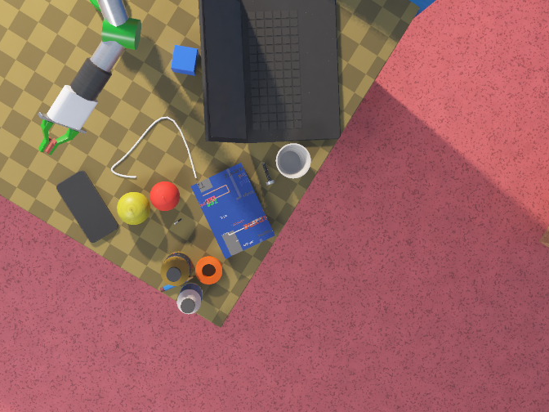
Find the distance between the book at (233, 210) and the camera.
1.36 m.

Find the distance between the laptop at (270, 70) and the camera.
1.37 m.

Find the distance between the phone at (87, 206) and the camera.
1.36 m.

